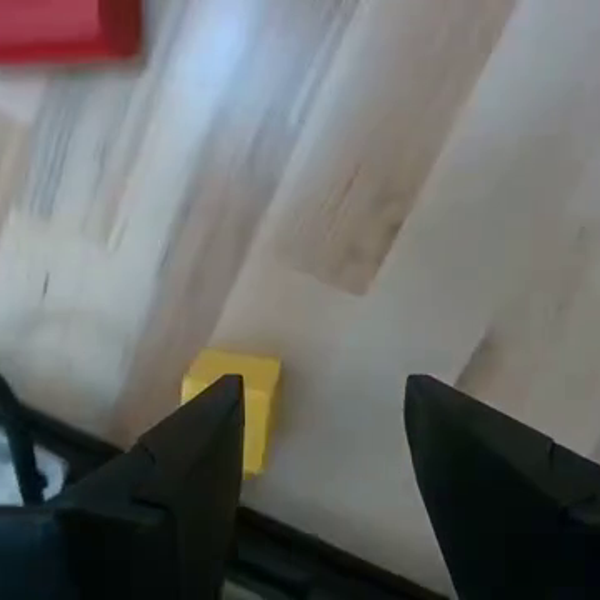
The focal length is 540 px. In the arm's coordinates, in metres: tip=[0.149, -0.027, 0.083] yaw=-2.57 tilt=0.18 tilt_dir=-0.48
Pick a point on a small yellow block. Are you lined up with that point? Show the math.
Small yellow block: at (259, 400)
Where the gripper would land: (321, 307)
Offset right in the picture ≈ -0.020 m
Offset up in the picture ≈ -0.026 m
Picture right, in the arm's axes = (cos(yaw), sin(yaw)) = (cos(-2.57), sin(-2.57)) = (-0.841, -0.541)
Picture up, in the arm's axes = (-sin(yaw), cos(yaw)) = (0.541, -0.841)
Move = offset right × picture right + offset up × picture up = -0.020 × (-0.841, -0.541) + (-0.026) × (0.541, -0.841) = (0.003, 0.033) m
Target = tip + move = (0.149, -0.027) + (0.003, 0.033) = (0.152, 0.006) m
Length of the move = √(0.003² + 0.033²) = 0.033 m
Lined up (within 0.02 m)? 0.033 ≥ 0.02, so no
